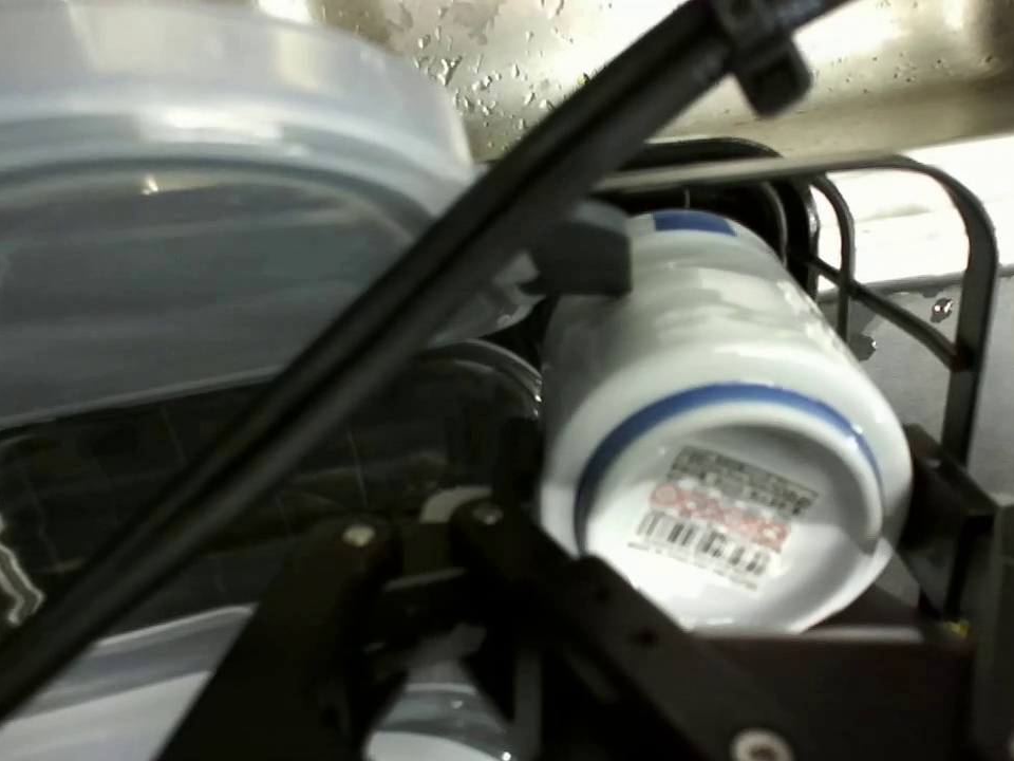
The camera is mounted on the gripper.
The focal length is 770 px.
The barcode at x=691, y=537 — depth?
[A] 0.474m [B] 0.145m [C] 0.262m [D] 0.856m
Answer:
[B]
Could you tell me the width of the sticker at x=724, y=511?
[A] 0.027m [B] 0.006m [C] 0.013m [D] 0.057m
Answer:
[A]
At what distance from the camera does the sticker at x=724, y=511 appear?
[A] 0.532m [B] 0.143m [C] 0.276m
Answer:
[B]
